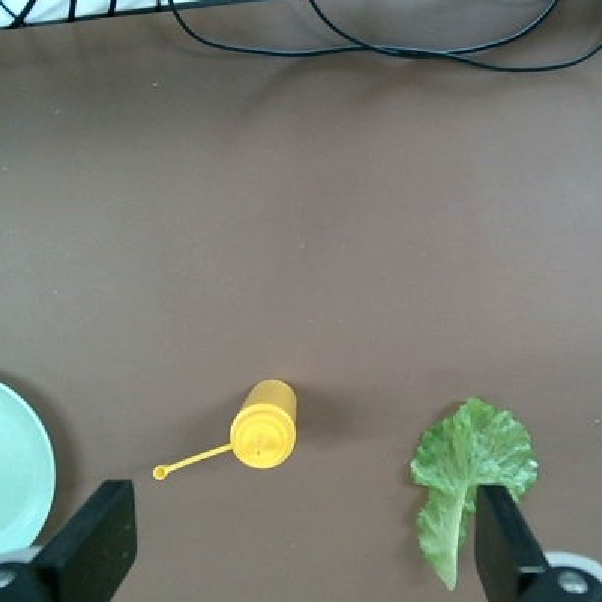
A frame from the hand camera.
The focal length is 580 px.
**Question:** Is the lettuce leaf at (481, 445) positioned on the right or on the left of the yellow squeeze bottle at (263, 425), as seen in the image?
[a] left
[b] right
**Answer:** [b]

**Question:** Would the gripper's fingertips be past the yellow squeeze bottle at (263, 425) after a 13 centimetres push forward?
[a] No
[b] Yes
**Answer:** [a]

